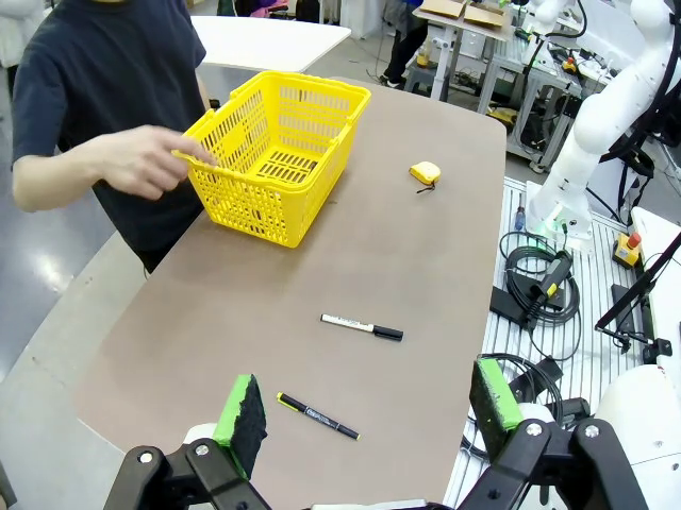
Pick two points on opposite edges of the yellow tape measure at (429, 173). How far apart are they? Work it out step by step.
Physical size ≈ 6.5 cm
Endpoints: (415, 163), (437, 180)
Apparent size = sqrt((437 - 415)^2 + (180 - 163)^2) = 28 px
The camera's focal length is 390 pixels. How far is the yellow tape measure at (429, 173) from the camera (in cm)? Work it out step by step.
Distance from the camera = focal length * physical size / apparent size = 390 * 6.5 / 28 = 90.5 cm
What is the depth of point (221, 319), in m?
0.62
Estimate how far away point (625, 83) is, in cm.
65.3
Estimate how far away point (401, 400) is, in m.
0.55
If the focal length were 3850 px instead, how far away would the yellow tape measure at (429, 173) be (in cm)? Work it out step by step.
Distance from the camera = focal length * physical size / apparent size = 3850 * 6.5 / 28 = 893.8 cm
